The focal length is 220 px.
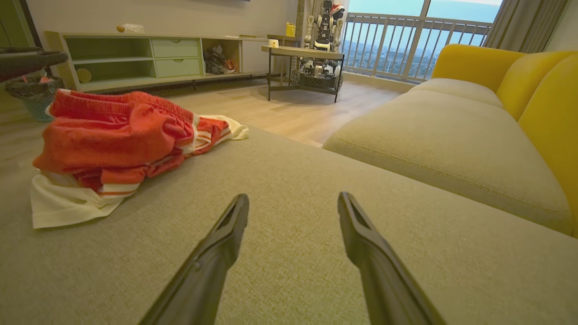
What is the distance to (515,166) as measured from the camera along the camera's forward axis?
1.645 feet

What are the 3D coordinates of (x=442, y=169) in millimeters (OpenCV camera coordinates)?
(340, -25, 491)

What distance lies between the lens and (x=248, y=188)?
11.40 inches

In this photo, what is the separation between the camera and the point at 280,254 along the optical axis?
206 millimetres

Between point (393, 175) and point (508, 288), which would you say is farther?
point (393, 175)

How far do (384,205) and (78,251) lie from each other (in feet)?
1.087

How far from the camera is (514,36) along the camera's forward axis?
241.0 centimetres

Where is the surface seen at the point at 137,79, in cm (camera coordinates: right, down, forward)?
(-126.2, -84.7, 181.1)

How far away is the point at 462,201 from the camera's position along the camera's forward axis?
313mm

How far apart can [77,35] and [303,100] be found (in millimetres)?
1801

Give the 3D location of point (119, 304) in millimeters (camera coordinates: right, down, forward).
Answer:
(-132, 96, 168)

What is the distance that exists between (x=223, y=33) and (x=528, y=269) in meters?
3.074

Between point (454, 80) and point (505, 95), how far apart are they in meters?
0.632

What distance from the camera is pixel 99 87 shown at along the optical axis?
1.553m

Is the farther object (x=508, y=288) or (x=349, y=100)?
(x=349, y=100)

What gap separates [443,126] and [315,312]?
717mm

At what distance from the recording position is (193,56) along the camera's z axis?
79.86 inches

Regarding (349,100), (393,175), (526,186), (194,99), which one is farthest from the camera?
(349,100)

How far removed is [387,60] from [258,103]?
2624mm

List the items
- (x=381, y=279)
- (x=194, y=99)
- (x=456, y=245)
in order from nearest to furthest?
1. (x=381, y=279)
2. (x=456, y=245)
3. (x=194, y=99)

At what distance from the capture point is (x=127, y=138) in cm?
23.7

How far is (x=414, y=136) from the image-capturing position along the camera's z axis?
58.1cm

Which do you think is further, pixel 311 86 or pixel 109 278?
pixel 311 86
